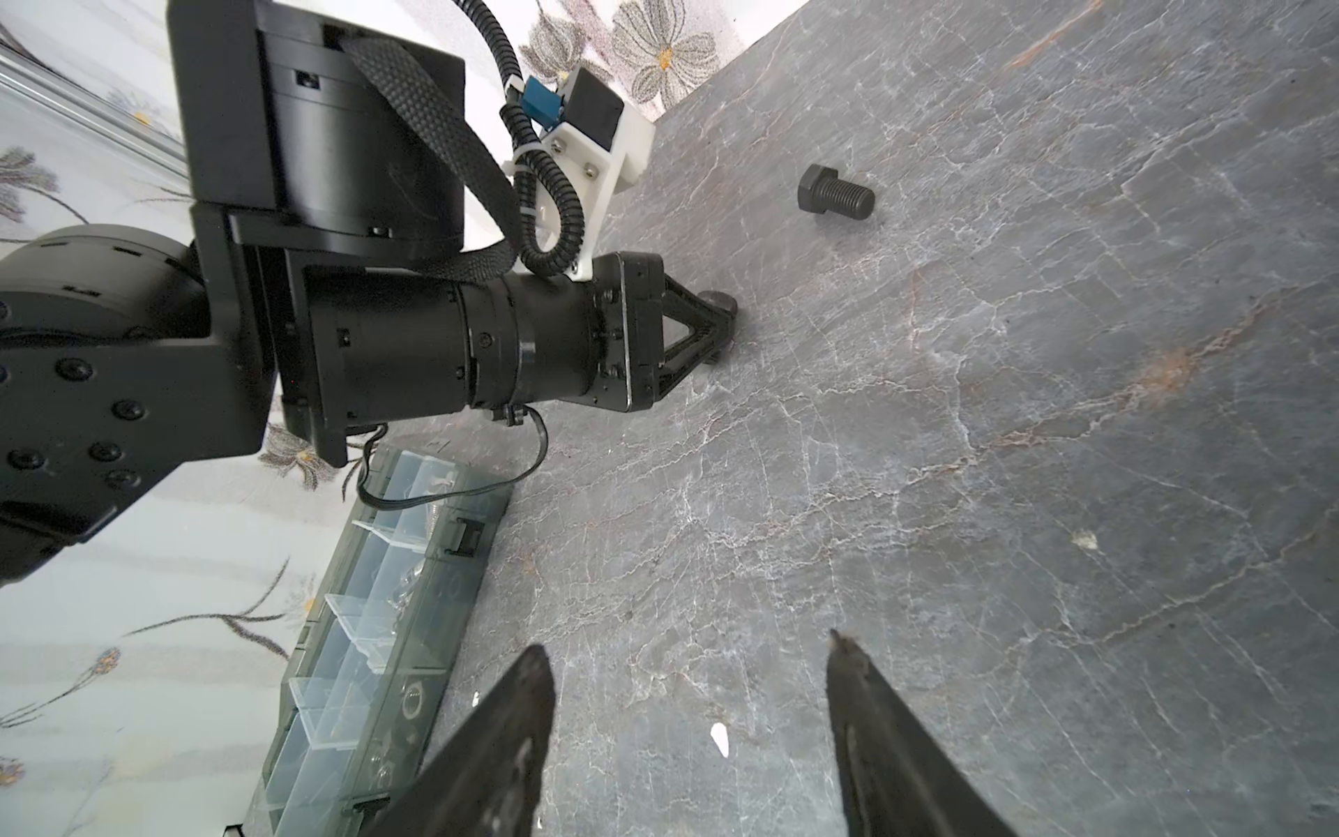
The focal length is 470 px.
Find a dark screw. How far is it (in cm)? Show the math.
Position in the image: (825, 193)
Opposite edges: (799, 184), (874, 205)
Size in the image = √((874 - 799)² + (205 - 184)²) = 78 px
Physical size ≈ 4.2 cm
Depth = focal length · physical size / size in the image = 470 · 4.2 / 78 = 25.3 cm
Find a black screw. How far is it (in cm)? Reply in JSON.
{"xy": [127, 411], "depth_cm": 13.0}
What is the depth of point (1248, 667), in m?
0.13
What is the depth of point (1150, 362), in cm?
16.1
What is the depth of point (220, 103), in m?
0.13
